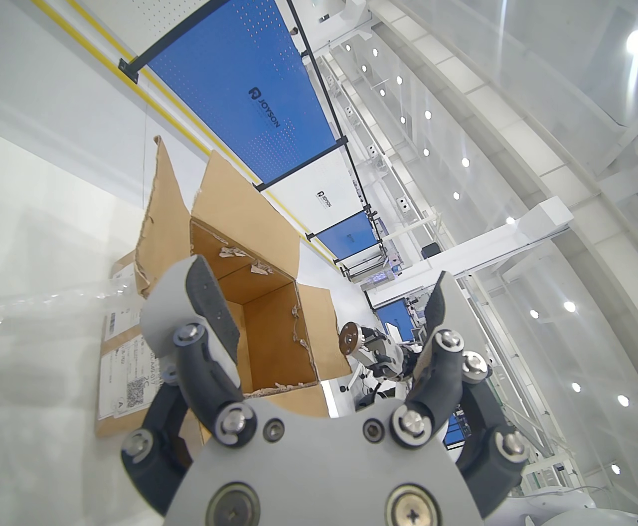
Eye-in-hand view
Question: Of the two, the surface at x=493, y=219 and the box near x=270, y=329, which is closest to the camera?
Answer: box near x=270, y=329

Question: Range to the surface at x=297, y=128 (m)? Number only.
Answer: 2.234

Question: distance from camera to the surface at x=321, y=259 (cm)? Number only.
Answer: 433.3

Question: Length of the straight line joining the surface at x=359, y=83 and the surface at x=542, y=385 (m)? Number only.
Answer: 11.410

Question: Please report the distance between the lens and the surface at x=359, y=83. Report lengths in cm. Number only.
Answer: 854.7

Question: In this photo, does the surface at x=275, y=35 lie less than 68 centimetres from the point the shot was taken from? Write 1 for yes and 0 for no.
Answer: 0

